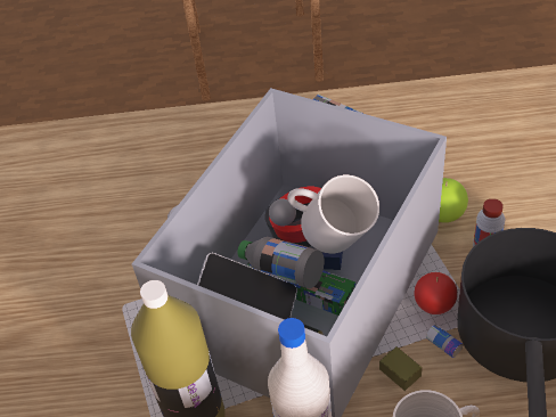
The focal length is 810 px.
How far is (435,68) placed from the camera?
2.677 metres

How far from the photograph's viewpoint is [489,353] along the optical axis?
116.1cm

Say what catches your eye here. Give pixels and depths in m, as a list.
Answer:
- phone (247, 285): 1.204 m
- bottle (300, 400): 0.968 m
- mug (341, 210): 1.248 m
- block (400, 368): 1.177 m

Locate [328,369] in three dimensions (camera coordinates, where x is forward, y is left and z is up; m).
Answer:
(1.038, -0.065, -0.207)

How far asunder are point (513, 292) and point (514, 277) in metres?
0.030

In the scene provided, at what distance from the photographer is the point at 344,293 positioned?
1.259 metres

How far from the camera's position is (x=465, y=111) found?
1.575 metres

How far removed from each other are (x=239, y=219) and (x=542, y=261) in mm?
487

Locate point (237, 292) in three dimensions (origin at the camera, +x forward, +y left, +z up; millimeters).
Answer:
(1194, 60, -124)

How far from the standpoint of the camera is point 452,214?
1350 mm

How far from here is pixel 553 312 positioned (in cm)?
124.4

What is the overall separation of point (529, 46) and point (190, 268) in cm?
186.5

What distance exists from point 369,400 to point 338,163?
15.85 inches

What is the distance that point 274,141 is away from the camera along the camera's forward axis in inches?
54.49

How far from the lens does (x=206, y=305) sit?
107.9 cm
